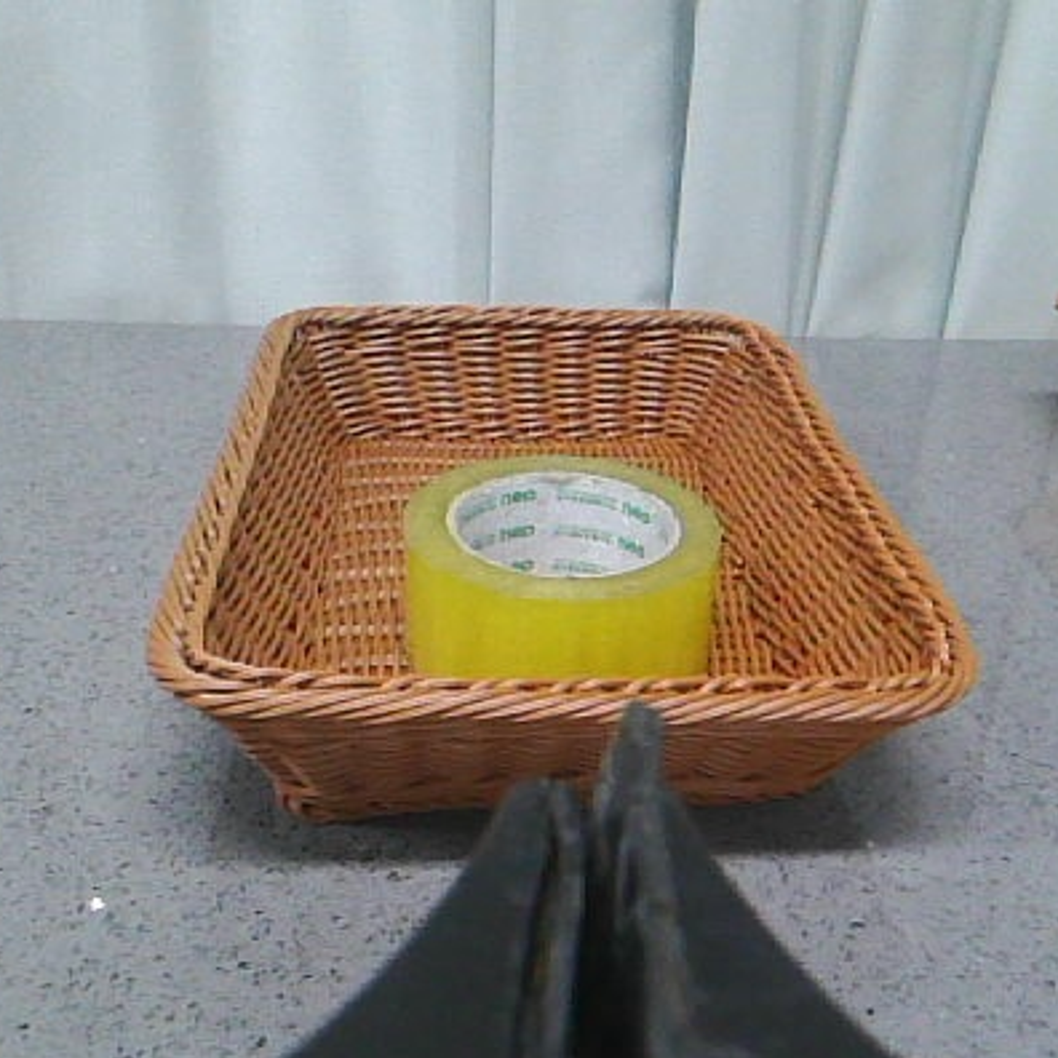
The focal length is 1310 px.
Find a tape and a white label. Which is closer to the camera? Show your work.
Tape: pixel (522, 581), depth ≈ 41.8 cm
White label: pixel (533, 522), depth ≈ 49.3 cm
Depths: 41.8 < 49.3
Closer: tape
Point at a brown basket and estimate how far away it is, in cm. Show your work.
Position in the image: (276, 634)
Edge pixels: (173, 570), (907, 539)
Size in pixels = √((907 - 173)² + (570 - 539)²) = 735 px
Real size ≈ 24.4 cm
Depth = focal length × real size / size in pixels = 1310 × 24.4 / 735 = 43.5 cm
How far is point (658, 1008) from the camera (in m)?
0.079
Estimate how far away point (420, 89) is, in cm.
75.7
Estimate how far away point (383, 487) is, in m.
0.604
